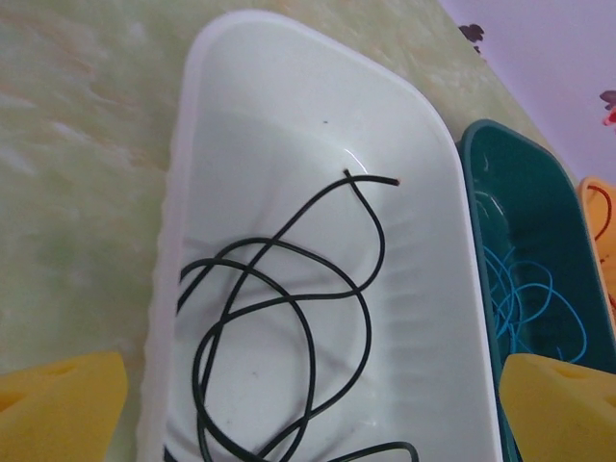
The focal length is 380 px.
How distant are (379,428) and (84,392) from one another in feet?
0.60

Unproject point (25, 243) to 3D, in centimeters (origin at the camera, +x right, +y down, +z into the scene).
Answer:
(-11.3, 0.5, 14.9)

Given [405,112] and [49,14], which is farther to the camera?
[405,112]

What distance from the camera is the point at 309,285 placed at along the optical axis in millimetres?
215

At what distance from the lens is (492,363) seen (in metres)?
0.20

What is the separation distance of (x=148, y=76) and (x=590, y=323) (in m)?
0.35

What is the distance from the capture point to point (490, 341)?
0.20 m

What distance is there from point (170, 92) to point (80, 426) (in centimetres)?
17.3

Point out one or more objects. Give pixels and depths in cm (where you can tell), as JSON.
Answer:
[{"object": "white bin", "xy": [192, 125], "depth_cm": 13.3}, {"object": "blue cable", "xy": [520, 306]}]

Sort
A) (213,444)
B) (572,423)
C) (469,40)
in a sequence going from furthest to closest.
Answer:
(469,40) → (213,444) → (572,423)

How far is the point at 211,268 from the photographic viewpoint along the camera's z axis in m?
0.18

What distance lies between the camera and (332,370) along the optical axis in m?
0.21

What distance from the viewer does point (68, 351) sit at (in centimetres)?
14.8

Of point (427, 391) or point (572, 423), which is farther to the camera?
point (427, 391)

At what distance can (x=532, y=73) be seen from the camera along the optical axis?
1.535ft

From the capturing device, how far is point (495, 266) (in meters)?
0.33

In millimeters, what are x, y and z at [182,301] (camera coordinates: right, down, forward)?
(-58, 33, 173)

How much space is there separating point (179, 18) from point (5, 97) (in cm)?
10.4
